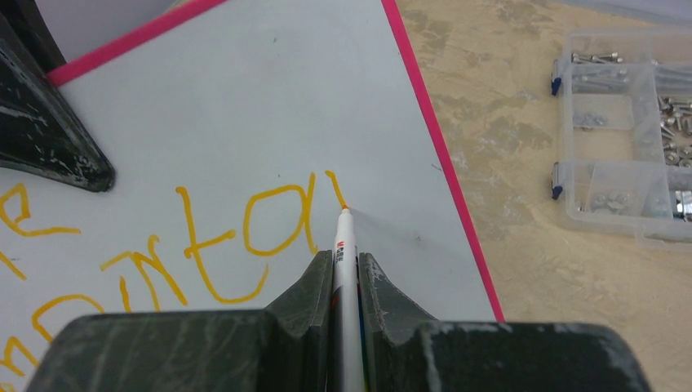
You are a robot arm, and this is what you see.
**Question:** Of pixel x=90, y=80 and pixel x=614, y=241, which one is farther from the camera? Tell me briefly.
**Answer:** Looks like pixel x=614, y=241.

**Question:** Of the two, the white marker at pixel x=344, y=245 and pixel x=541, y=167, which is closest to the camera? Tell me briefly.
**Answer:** The white marker at pixel x=344, y=245 is in front.

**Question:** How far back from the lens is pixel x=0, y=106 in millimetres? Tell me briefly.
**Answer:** Somewhere near 131 mm.

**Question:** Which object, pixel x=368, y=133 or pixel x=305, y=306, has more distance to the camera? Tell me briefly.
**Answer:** That's pixel x=368, y=133.

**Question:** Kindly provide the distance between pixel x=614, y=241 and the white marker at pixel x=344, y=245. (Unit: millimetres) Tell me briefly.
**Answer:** The distance is about 269 mm.

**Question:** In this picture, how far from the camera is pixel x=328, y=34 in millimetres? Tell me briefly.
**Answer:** Somewhere near 155 mm.

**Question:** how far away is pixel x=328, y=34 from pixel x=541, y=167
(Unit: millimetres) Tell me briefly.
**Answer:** Around 262 mm, point to point.

